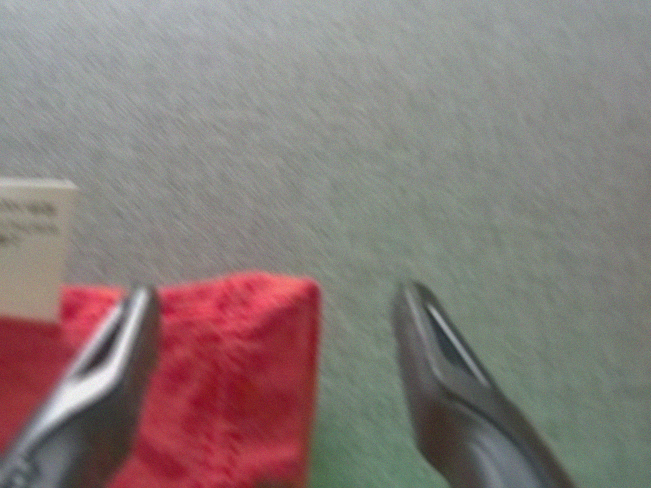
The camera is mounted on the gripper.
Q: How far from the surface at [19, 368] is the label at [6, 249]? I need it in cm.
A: 2.7 cm
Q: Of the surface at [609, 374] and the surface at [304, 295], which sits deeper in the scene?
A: The surface at [609, 374]
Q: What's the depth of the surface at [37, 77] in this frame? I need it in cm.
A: 16.5 cm
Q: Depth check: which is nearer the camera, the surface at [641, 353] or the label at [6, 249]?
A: The label at [6, 249]
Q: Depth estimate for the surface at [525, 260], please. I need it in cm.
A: 15.6 cm
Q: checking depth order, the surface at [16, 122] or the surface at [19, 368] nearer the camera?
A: The surface at [19, 368]
